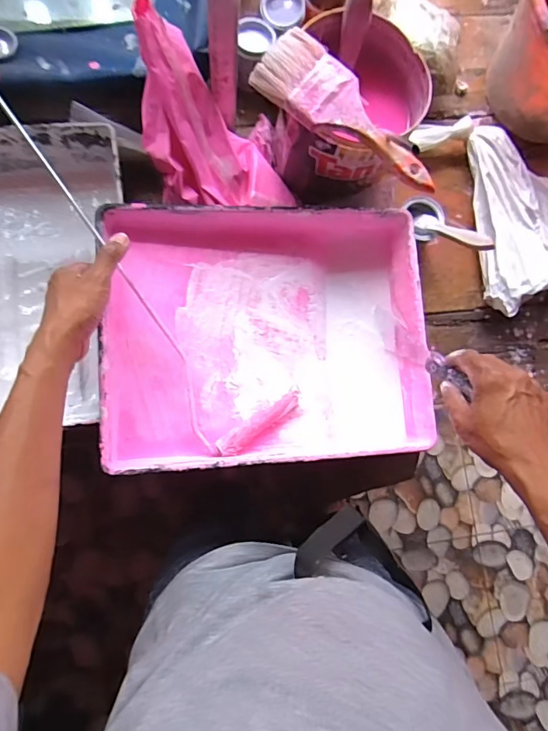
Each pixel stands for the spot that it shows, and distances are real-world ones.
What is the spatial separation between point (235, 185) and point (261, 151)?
2.80 inches

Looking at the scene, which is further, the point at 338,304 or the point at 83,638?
the point at 83,638

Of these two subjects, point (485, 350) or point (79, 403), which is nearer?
point (79, 403)

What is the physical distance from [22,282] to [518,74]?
2.180ft

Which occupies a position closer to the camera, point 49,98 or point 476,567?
point 49,98

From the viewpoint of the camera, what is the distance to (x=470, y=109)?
65.5 centimetres

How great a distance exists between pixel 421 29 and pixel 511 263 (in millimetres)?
316

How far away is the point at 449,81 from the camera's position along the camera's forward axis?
597 mm

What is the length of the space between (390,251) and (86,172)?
0.394 m

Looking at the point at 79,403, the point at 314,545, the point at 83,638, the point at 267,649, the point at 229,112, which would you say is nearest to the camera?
the point at 267,649

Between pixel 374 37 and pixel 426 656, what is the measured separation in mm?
577

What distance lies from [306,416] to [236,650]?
266 millimetres

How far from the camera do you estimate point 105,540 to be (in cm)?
125.5

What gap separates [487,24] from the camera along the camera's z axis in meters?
0.673

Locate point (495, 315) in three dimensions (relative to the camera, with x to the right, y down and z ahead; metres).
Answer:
(0.298, -0.067, 0.613)

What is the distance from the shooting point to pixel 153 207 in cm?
48.6

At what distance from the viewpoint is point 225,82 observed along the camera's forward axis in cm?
51.8

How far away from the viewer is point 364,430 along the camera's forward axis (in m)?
0.553

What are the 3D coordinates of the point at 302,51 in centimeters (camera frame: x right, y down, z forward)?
(2.7, -30.4, 44.2)

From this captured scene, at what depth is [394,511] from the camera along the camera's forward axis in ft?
4.302

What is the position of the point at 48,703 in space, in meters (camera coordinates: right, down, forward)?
(-0.486, 0.728, 0.984)

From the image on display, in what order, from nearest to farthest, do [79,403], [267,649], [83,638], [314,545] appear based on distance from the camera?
[267,649]
[314,545]
[79,403]
[83,638]

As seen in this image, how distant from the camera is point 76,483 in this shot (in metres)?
1.251
